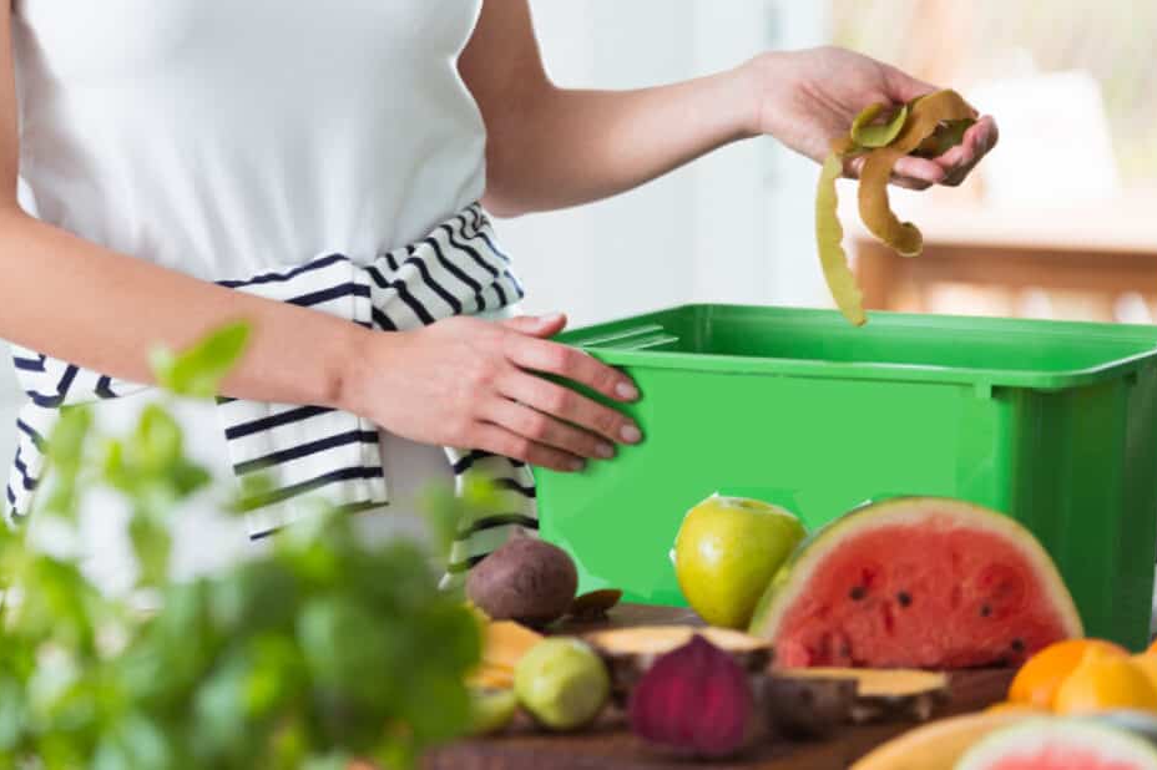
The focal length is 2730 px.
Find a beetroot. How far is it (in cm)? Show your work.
Pixel: (693, 702)
Edge pixels: (630, 704), (751, 699)
Apparent span = sqrt((751 - 630)**2 + (704 - 699)**2) = 121 px
Real span ~ 5.9 cm
Distance from the camera = focal length * real span / apparent span = 2730 * 5.9 / 121 = 133.1 cm
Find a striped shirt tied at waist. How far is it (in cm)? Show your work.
Pixel: (324, 434)
Edge pixels: (14, 460), (520, 295)
Apparent span = sqrt((520 - 14)**2 + (460 - 295)**2) = 532 px
Real span ~ 36.5 cm
Distance from the camera = focal length * real span / apparent span = 2730 * 36.5 / 532 = 187.3 cm
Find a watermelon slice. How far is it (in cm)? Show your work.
Pixel: (916, 591)
Edge pixels: (761, 601), (1062, 582)
Apparent span = sqrt((1062 - 761)**2 + (601 - 582)**2) = 302 px
Real span ~ 16.9 cm
Distance from the camera = focal length * real span / apparent span = 2730 * 16.9 / 302 = 152.8 cm
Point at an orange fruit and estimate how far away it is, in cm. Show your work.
Pixel: (1054, 669)
Edge pixels: (1009, 698), (1107, 641)
Apparent span = sqrt((1107 - 1009)**2 + (698 - 641)**2) = 113 px
Real span ~ 6.0 cm
Distance from the camera = focal length * real span / apparent span = 2730 * 6.0 / 113 = 145.0 cm
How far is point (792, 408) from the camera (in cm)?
167.6
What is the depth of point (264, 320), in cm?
175.1
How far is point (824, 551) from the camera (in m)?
1.528
